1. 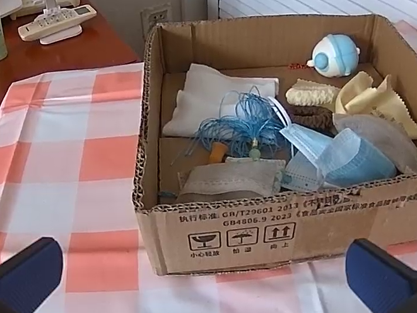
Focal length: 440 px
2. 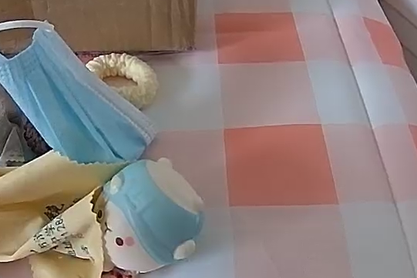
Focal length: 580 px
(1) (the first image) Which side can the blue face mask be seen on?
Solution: Right
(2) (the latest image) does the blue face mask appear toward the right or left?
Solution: Left
